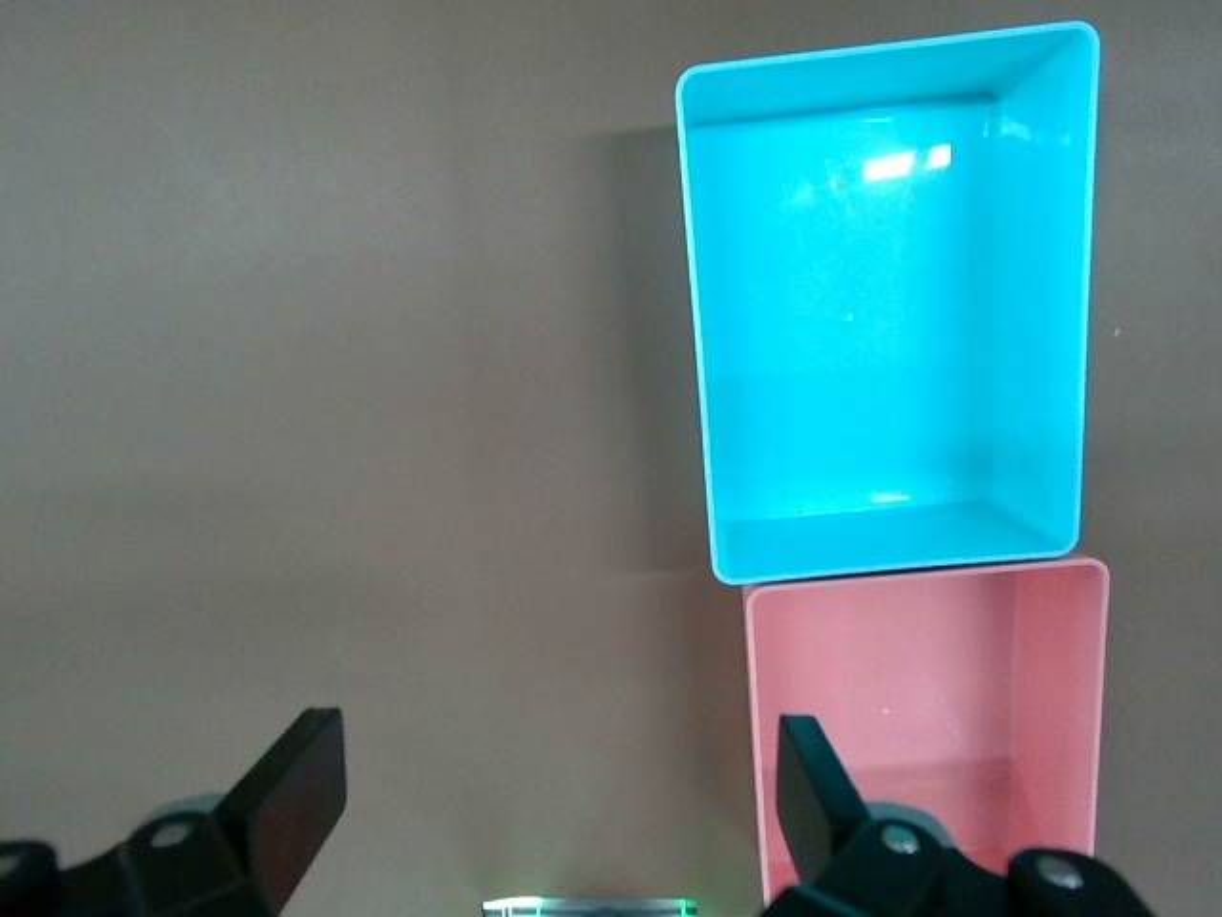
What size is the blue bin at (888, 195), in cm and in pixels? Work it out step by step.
Actual size ≈ 31.6 cm
Edge pixels: (884, 44), (924, 566)
Apparent size = √((924 - 884)² + (566 - 44)²) = 524 px
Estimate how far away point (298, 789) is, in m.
0.128
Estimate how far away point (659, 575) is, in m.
0.595
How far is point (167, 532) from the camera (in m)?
0.599
